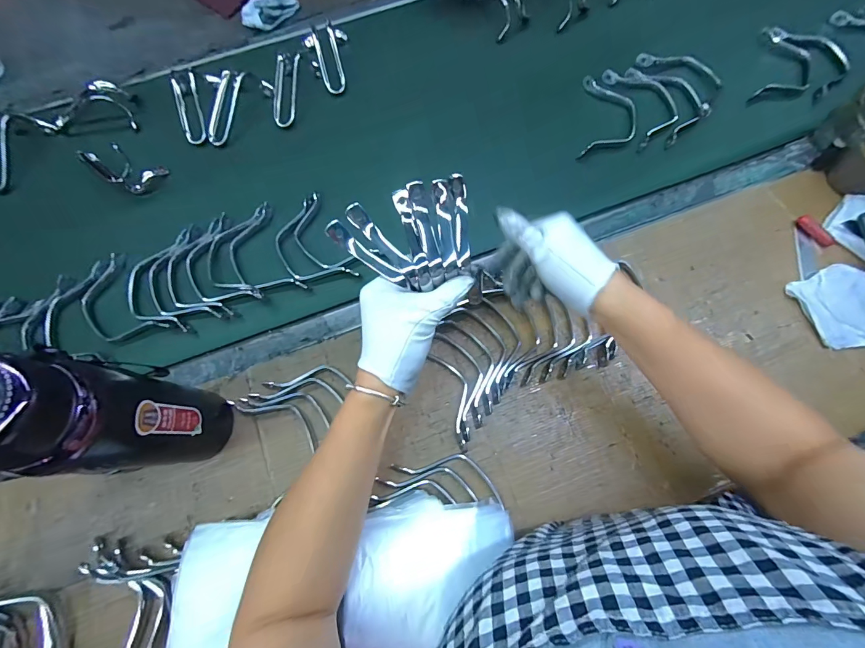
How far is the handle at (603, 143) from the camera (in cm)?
56.6
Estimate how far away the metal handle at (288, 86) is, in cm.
58.6
